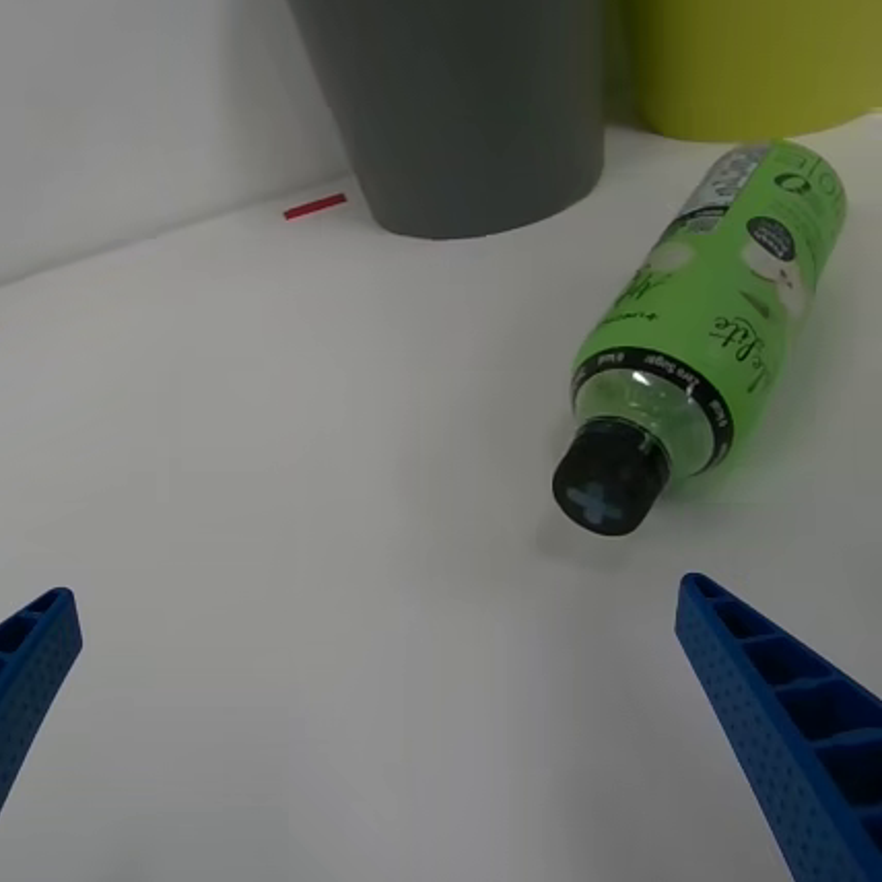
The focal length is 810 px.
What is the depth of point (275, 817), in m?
0.218
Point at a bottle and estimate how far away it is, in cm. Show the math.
Position in the image: (695, 351)
Edge pixels: (626, 288), (770, 392)
Size in pixels = √((770 - 626)² + (392 - 288)²) = 178 px
True size ≈ 5.9 cm
Distance from the camera = focal length · true size / size in pixels = 810 · 5.9 / 178 = 26.8 cm
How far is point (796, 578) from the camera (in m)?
0.237
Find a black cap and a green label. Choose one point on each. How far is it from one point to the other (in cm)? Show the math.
Black cap: pixel (608, 475), depth ≈ 23.9 cm
Green label: pixel (722, 303), depth ≈ 26.6 cm
Offset in the image plane ≈ 7.0 cm
Depth offset = 26.6 - 23.9 = 2.7 cm
Distance = √(offset in the image plane² + depth offset²) = √(7.0² + 2.7²) = 7.5 cm
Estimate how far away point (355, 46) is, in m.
0.430
